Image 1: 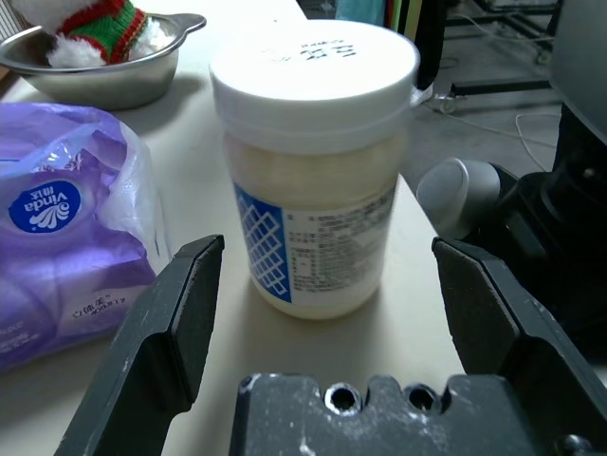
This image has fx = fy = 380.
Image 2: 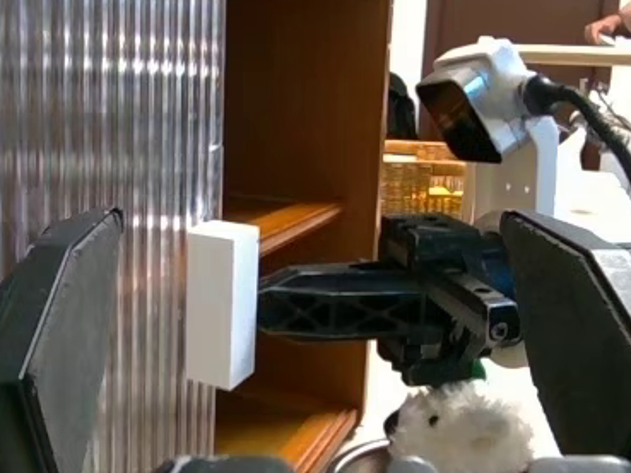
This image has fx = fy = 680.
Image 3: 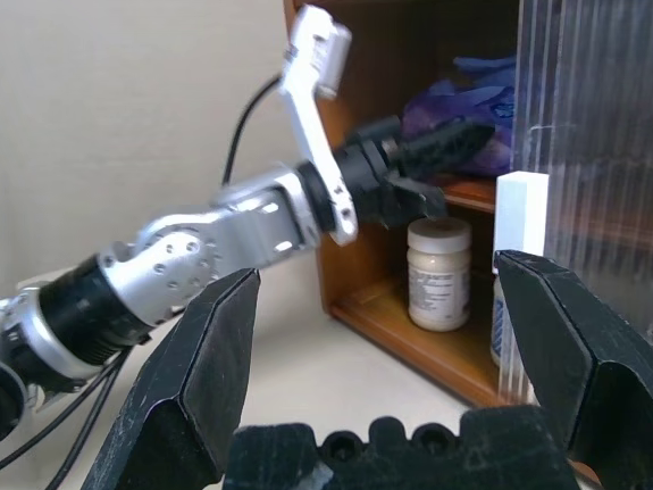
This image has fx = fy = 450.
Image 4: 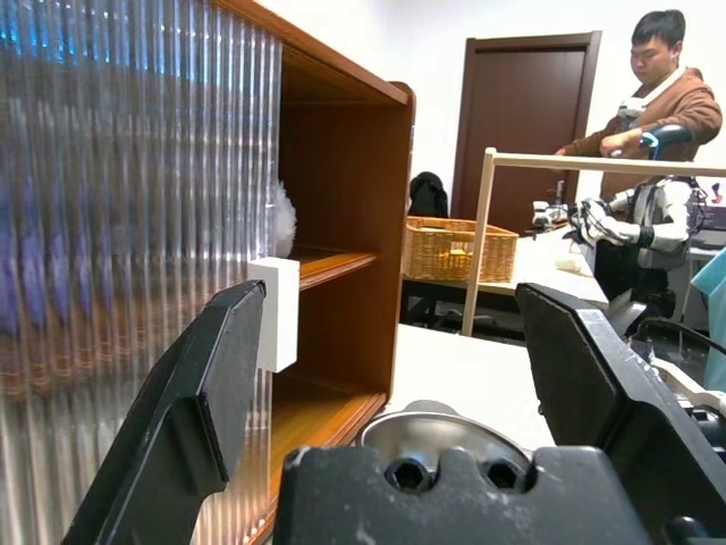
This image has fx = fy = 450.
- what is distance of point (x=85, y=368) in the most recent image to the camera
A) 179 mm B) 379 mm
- A)
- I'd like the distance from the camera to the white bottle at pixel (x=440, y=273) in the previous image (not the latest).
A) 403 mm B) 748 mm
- A)
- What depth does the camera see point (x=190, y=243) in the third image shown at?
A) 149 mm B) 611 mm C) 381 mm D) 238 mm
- D)
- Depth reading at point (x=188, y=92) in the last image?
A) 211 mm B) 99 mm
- A)
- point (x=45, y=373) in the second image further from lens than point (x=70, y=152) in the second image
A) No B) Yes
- A)
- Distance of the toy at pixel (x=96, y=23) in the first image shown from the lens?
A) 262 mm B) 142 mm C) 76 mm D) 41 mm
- A)
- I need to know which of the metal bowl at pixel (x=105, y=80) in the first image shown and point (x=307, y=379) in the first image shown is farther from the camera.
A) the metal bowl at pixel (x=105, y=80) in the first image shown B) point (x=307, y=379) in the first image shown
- A)
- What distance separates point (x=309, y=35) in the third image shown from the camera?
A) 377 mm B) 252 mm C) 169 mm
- B)
